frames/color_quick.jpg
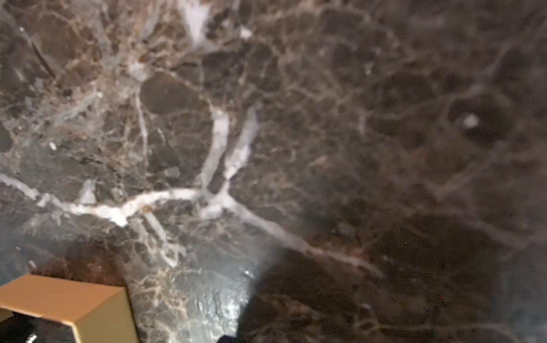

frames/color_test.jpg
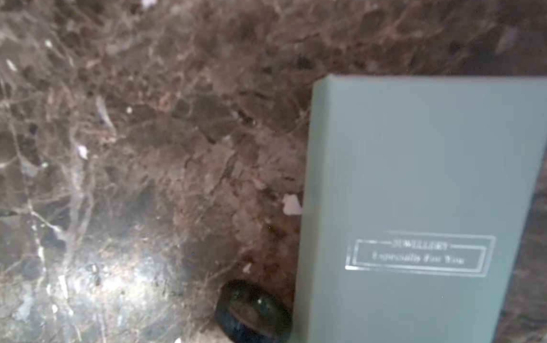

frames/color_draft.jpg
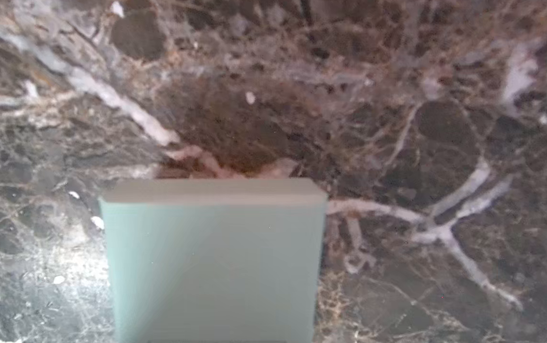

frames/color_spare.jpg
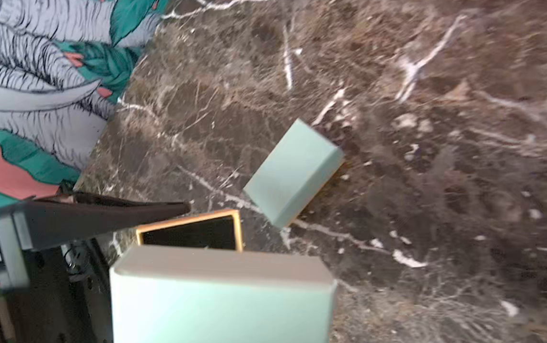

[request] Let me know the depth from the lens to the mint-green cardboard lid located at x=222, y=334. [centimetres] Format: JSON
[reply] {"estimate_cm": 7.0}
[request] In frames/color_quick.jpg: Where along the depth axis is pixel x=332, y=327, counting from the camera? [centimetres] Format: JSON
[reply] {"estimate_cm": 9.2}
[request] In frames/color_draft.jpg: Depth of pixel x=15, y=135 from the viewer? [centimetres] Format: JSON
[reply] {"estimate_cm": 9.6}
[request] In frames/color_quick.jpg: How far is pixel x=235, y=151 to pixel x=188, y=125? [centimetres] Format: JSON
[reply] {"estimate_cm": 1.7}
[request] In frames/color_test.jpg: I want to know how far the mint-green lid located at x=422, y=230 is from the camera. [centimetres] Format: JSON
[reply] {"estimate_cm": 8.9}
